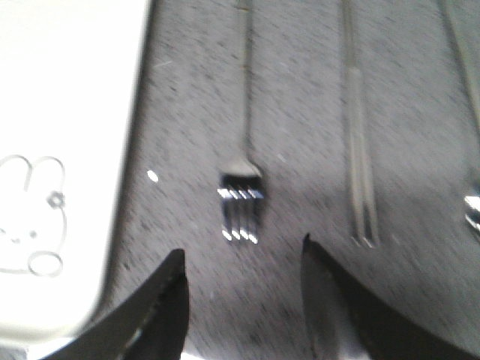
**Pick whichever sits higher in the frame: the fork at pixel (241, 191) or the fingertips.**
the fork at pixel (241, 191)

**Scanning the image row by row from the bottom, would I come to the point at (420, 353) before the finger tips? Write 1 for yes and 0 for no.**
1

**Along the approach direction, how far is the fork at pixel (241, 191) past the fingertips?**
about 10.7 cm

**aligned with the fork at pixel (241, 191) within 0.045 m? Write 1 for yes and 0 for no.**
1

